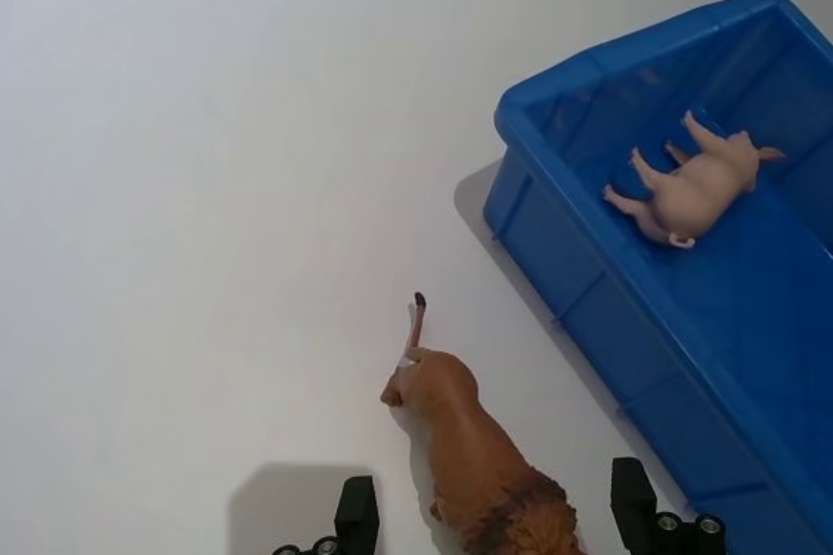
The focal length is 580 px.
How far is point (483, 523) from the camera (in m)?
0.16
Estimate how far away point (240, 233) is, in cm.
23.9
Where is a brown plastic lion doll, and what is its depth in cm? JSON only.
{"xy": [457, 421], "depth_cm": 18.0}
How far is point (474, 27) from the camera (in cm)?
32.0
